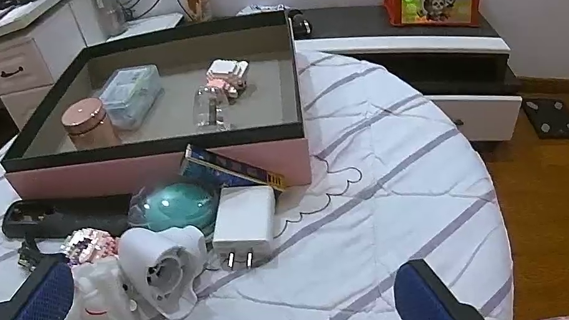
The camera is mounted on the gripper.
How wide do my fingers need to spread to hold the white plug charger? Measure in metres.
About 0.040 metres.
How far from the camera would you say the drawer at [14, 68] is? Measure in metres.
About 1.164 metres.
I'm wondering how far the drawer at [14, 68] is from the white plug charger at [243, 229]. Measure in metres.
About 1.232 metres.
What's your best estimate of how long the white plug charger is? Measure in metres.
About 0.059 metres.
